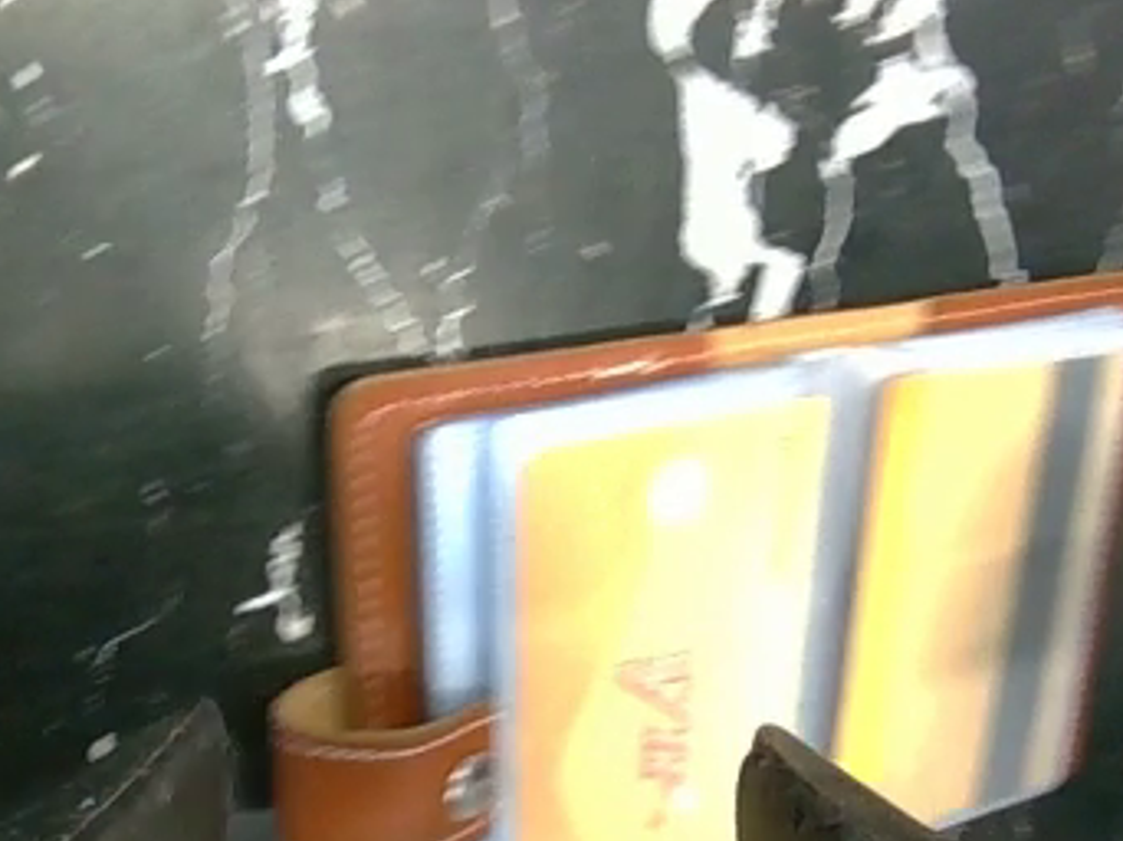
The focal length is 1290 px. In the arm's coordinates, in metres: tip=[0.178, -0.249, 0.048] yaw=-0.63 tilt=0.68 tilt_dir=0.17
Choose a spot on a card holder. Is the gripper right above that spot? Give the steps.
Card holder: at (379, 770)
Going straight down, the gripper lands at: (377, 650)
Error right in the picture ≈ -0.005 m
Error up in the picture ≈ -0.011 m
Picture right, in the arm's axes = (cos(yaw), sin(yaw)) = (cos(-0.63), sin(-0.63)) = (0.808, -0.589)
Picture up, in the arm's axes = (-sin(yaw), cos(yaw)) = (0.589, 0.808)
Move = error right · picture right + error up · picture up = -0.005 · (0.808, -0.589) + (-0.011) · (0.589, 0.808) = (-0.011, -0.006) m
Target = tip + move = (0.178, -0.249) + (-0.011, -0.006) = (0.167, -0.255) m
Length of the move = √((-0.011)² + (-0.006)²) = 0.013 m
Lined up (within 0.02 m)? 0.013 < 0.02, so yes
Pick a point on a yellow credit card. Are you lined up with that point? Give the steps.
Yellow credit card: at (664, 540)
Going straight down, the gripper lands at: (377, 650)
Error right in the picture ≈ 0.043 m
Error up in the picture ≈ 0.009 m
Picture right, in the arm's axes = (cos(yaw), sin(yaw)) = (cos(-0.63), sin(-0.63)) = (0.808, -0.589)
Picture up, in the arm's axes = (-sin(yaw), cos(yaw)) = (0.589, 0.808)
Move = error right · picture right + error up · picture up = 0.043 · (0.808, -0.589) + 0.009 · (0.589, 0.808) = (0.040, -0.018) m
Target = tip + move = (0.178, -0.249) + (0.040, -0.018) = (0.218, -0.267) m
Length of the move = √(0.040² + (-0.018)²) = 0.044 m
Lined up (within 0.02 m)? 0.044 ≥ 0.02, so no
